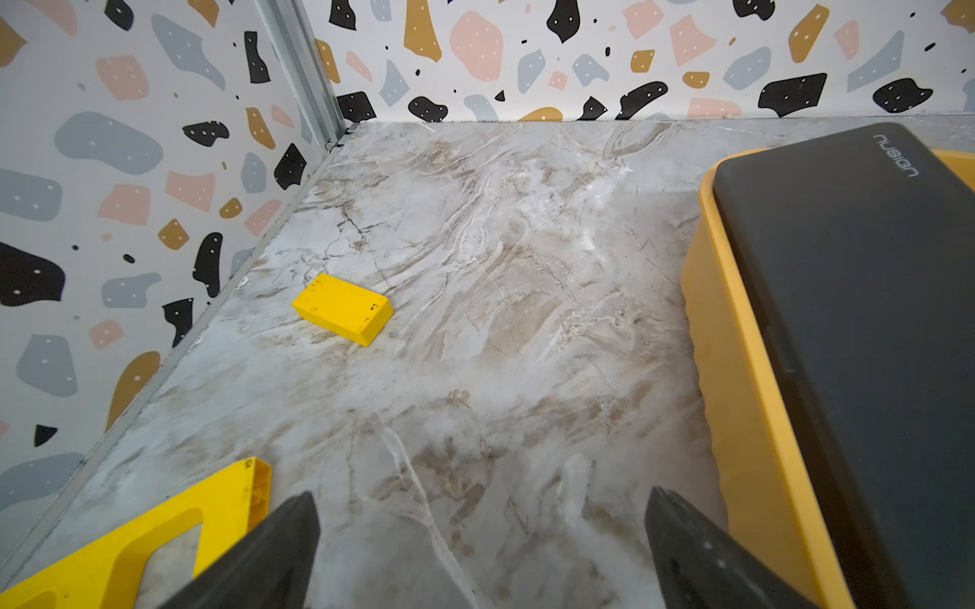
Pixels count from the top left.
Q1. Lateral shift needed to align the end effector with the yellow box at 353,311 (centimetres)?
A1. 8.3 cm left

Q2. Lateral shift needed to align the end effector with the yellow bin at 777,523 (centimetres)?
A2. 8.7 cm right

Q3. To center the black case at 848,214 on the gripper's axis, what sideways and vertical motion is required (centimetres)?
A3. 14.2 cm right, 6.2 cm up

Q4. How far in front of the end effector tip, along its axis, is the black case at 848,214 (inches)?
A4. 2.9 in

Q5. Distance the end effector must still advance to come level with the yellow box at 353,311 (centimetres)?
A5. 13.6 cm

